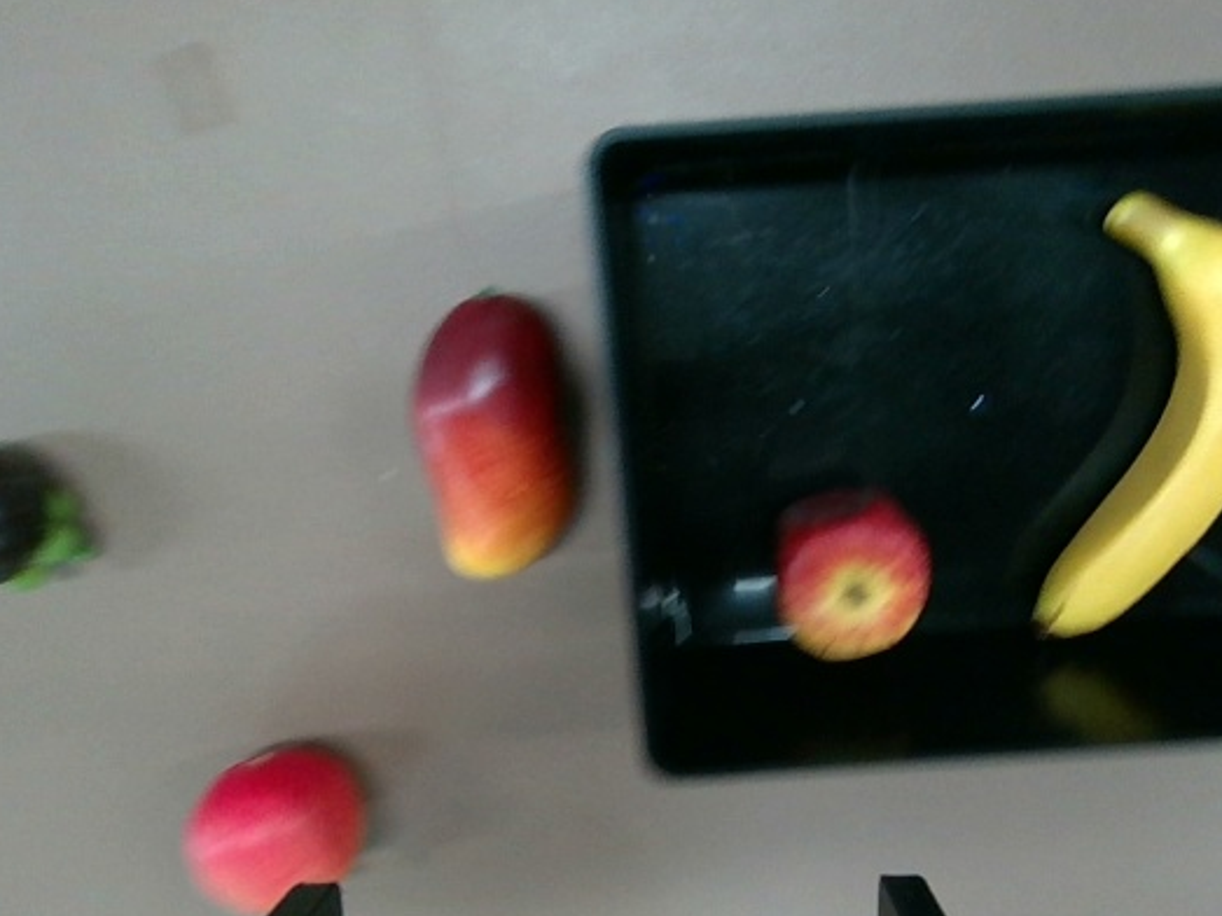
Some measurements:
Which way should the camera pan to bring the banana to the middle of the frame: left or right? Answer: right
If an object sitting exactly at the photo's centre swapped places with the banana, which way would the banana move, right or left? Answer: left
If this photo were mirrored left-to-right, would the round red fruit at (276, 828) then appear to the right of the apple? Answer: yes
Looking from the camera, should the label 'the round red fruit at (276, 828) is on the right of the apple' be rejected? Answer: yes
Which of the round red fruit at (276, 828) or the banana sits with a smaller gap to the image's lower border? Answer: the round red fruit
